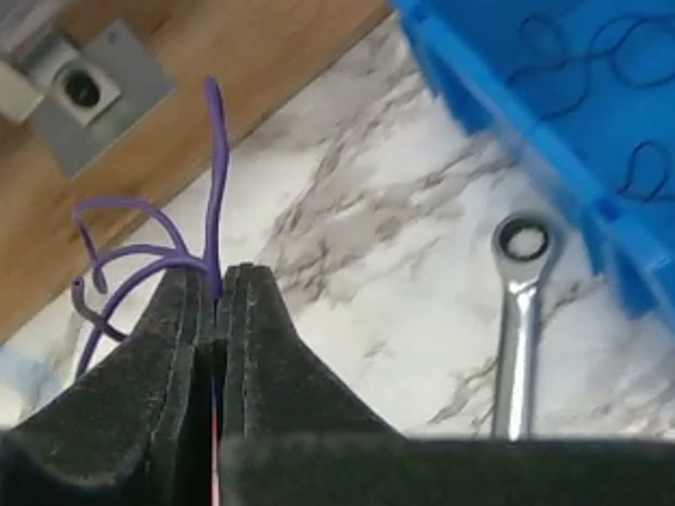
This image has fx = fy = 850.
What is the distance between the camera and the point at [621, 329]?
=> Approximately 42.8 cm
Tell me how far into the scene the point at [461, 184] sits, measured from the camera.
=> Approximately 48.7 cm
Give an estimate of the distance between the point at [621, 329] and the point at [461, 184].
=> Approximately 11.7 cm
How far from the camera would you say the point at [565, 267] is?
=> Approximately 44.9 cm
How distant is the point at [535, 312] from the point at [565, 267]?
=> Approximately 3.0 cm
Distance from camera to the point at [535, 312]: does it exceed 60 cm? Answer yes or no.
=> No
